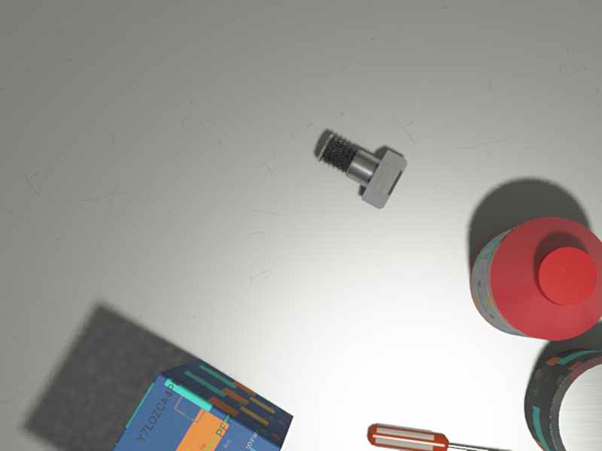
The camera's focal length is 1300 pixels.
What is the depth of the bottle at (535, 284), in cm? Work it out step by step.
True size ≈ 6.6 cm
Opposite edges: (535, 219), (535, 338)
Size in the image = 338 - 219 = 119 px
Distance from the camera = focal length × true size / size in the image = 1300 × 6.6 / 119 = 72.1 cm
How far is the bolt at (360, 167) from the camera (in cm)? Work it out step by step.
True size ≈ 5.2 cm
Opposite edges: (324, 147), (395, 186)
Size in the image = √((395 - 324)² + (186 - 147)²) = 81 px
Distance from the camera = focal length × true size / size in the image = 1300 × 5.2 / 81 = 83.5 cm
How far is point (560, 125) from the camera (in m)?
0.83
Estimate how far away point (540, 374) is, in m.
0.80
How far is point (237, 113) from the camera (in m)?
0.84
